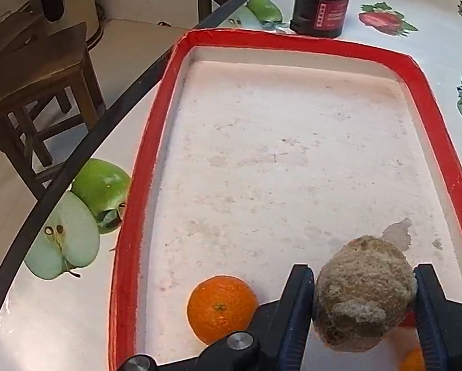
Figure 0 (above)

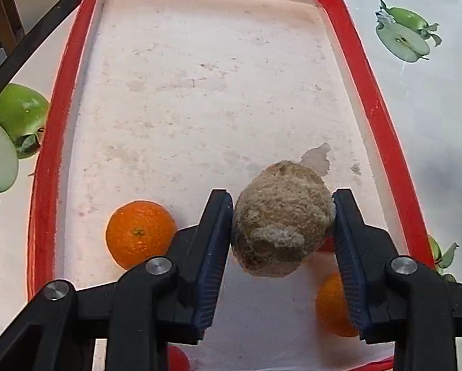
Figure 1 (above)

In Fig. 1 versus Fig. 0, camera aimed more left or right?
right
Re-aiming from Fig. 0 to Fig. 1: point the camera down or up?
down
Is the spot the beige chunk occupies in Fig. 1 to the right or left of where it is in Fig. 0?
left
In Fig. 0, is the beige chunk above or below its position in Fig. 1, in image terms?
below
